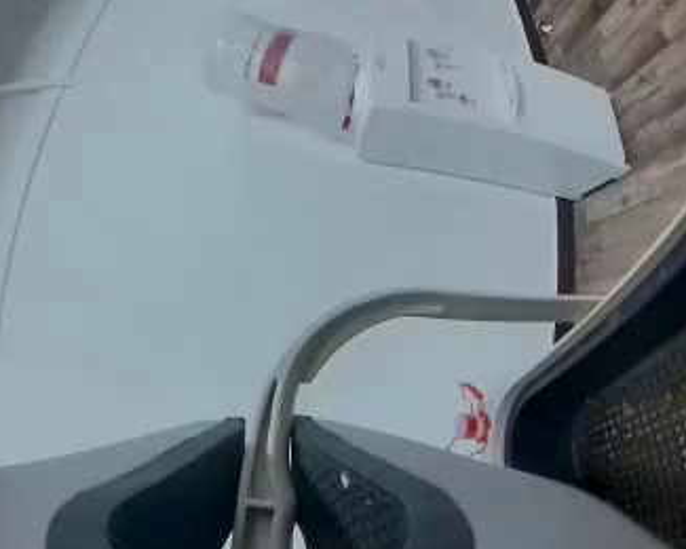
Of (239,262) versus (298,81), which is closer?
(298,81)

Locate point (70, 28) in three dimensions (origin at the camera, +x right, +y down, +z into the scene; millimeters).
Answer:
(-1265, -1253, 957)

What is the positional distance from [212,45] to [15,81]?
1.22m

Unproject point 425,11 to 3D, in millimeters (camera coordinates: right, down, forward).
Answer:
(407, -1097, 1154)

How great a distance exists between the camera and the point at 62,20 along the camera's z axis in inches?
37.70

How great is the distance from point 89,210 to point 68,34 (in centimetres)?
105.2

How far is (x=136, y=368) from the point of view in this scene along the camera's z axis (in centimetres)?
83.3

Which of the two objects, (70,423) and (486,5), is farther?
(486,5)

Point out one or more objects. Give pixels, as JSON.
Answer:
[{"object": "handle", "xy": [275, 446]}]

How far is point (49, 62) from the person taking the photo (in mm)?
919

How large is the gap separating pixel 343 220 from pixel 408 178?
10.26 inches

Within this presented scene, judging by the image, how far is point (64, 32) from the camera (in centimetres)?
95.0

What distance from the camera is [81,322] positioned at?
82.2 cm

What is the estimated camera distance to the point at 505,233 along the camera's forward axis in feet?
3.44

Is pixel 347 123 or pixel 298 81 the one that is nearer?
pixel 298 81

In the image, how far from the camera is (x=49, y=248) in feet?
2.74

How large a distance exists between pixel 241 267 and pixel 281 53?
0.62 m

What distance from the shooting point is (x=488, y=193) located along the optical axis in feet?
3.47
